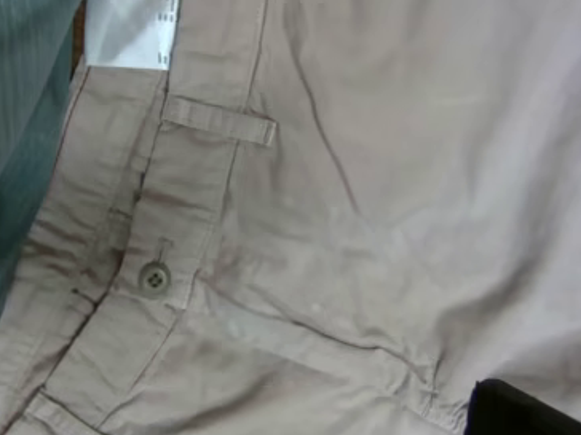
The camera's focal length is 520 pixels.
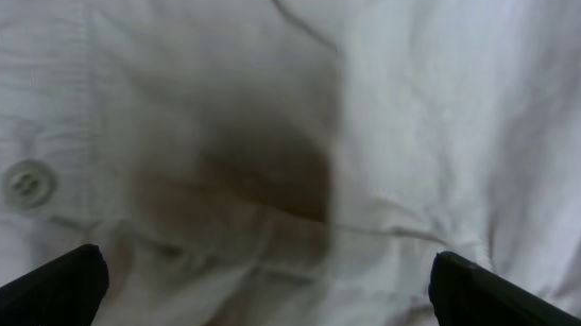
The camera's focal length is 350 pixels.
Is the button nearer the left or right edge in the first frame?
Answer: left
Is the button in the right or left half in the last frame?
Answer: left
